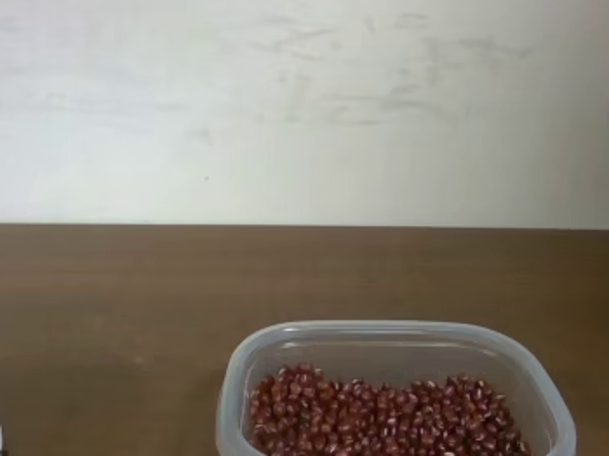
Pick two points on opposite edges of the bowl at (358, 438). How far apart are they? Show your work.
Real size ≈ 15.6 cm
Edge pixels: (216, 438), (575, 438)
Size in pixels = 575 − 216 = 359 px
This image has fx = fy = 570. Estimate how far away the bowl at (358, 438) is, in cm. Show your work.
Distance = focal length × real size / size in pixels = 570 × 15.6 / 359 = 24.8 cm
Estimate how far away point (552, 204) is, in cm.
63.0
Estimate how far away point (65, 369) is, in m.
0.397
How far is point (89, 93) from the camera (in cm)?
55.6
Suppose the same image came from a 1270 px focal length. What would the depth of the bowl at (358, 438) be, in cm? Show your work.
Distance = focal length × real size / size in pixels = 1270 × 15.6 / 359 = 55.2 cm
